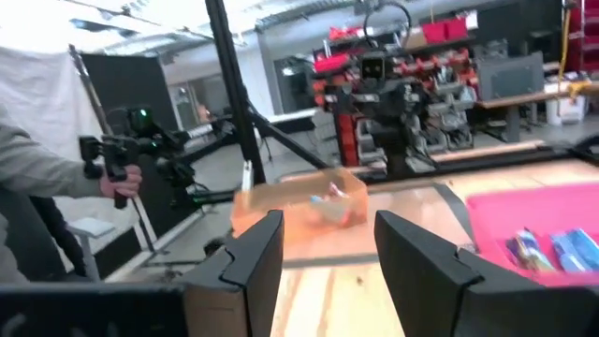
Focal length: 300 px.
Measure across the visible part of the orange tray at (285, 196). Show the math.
Actual size ≈ 24.5 cm
Edge pixels: (232, 224), (367, 192)
Size in the image = sqrt((367 - 232)^2 + (224 - 192)^2) = 139 px
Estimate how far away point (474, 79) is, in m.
2.105
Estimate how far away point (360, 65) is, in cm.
58.1
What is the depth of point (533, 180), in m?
0.583
